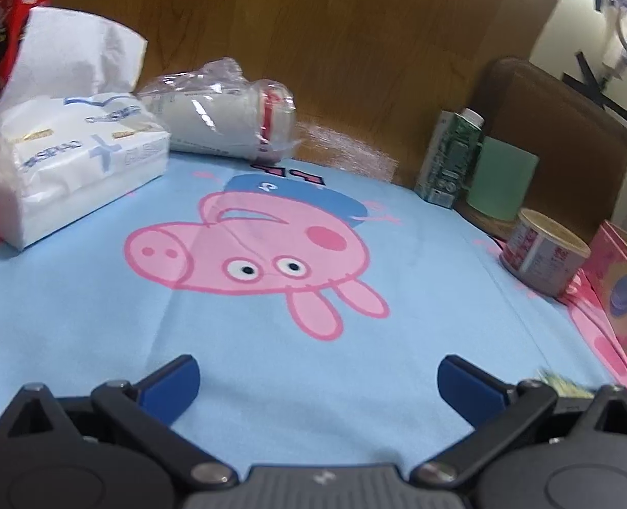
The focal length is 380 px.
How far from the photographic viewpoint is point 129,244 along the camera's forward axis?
0.691ft

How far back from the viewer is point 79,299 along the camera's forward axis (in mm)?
162

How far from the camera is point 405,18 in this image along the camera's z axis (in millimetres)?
404

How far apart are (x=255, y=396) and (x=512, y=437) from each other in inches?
4.29

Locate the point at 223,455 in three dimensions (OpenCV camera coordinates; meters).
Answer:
(-0.033, 0.073, 0.122)

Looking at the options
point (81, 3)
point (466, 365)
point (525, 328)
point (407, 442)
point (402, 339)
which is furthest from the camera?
point (81, 3)

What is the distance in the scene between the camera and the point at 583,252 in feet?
0.953

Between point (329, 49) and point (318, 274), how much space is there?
1.083ft

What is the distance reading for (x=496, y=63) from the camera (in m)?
0.440

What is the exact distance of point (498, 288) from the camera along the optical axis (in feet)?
0.957

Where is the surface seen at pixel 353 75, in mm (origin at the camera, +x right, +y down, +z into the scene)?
(50, -230, 447)

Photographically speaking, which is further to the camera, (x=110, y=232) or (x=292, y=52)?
(x=292, y=52)

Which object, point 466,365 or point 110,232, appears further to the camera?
point 110,232

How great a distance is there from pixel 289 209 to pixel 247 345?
0.159m

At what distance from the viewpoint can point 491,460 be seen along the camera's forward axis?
6.0cm

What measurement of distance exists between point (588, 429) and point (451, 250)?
11.09 inches

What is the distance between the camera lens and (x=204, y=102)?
339mm

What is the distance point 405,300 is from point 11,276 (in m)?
0.236

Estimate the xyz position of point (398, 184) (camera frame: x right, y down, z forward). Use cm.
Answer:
(11.5, -9.5, 50.1)

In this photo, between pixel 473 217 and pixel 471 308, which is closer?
pixel 471 308

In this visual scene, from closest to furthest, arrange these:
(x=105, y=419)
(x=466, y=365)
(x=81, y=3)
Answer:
(x=105, y=419) → (x=466, y=365) → (x=81, y=3)

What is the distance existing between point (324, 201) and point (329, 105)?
0.190 m

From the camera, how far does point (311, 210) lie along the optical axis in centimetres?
32.2
